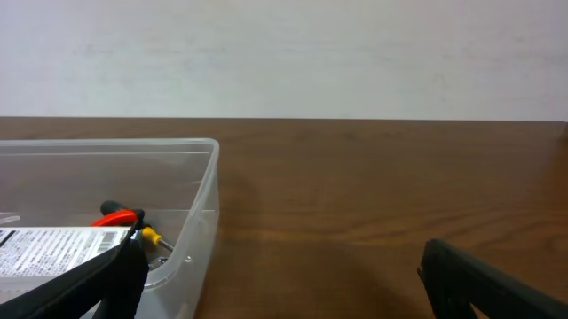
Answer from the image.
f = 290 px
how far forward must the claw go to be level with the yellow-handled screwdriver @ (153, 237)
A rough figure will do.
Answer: About 17 cm along the axis.
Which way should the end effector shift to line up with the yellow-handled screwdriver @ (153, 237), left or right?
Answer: Left, no doubt.
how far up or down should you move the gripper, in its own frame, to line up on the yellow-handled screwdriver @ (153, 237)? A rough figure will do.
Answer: You'd move 14 cm down.
